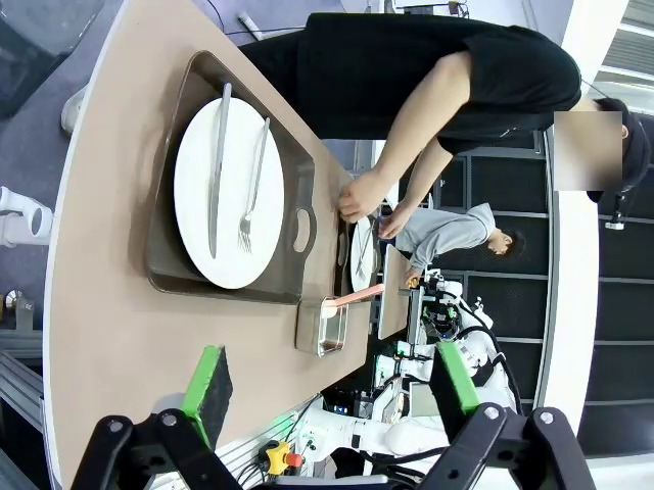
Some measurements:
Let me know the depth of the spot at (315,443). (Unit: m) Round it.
That's 1.11 m.
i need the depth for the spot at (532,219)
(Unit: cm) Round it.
Close to 394 cm.
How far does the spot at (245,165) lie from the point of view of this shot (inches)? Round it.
Estimated at 20 in.
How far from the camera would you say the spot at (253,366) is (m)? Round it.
0.58 m.
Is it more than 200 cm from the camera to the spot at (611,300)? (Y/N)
Y
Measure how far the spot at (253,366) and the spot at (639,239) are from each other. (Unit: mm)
Around 4565 mm, point to point.
